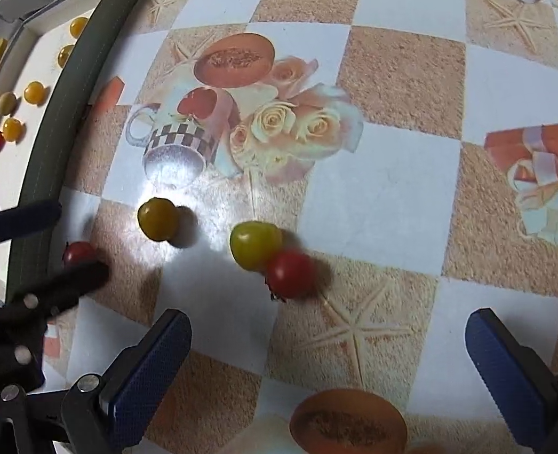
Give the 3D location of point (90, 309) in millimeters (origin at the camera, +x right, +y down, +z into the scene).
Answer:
(-121, 51, 179)

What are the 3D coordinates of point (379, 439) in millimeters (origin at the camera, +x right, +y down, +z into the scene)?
(41, 96, 120)

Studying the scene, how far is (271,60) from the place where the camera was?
16.9 centimetres

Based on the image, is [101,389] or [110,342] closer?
[101,389]

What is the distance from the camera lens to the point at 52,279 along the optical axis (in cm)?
12.3

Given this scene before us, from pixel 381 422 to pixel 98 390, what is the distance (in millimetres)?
115

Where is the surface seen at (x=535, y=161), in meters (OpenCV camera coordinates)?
(0.120, -0.031, 0.119)

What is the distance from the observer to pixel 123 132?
193 millimetres

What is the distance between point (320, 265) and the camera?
0.467ft

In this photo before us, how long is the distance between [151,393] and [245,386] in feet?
0.224

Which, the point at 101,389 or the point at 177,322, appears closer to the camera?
the point at 101,389

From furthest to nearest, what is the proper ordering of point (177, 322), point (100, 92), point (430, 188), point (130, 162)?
point (100, 92), point (130, 162), point (430, 188), point (177, 322)

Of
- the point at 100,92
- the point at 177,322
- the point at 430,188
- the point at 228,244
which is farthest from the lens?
the point at 100,92

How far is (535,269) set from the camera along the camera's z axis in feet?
0.369

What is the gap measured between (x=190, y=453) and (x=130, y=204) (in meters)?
0.144

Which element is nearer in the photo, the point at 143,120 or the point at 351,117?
the point at 351,117

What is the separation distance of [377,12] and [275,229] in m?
0.140

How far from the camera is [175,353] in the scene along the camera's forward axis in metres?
0.103

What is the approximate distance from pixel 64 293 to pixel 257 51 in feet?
0.537

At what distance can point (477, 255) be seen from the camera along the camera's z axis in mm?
123

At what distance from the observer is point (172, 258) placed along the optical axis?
165mm

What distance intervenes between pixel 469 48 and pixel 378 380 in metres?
0.175

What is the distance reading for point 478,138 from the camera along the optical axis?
0.129 metres
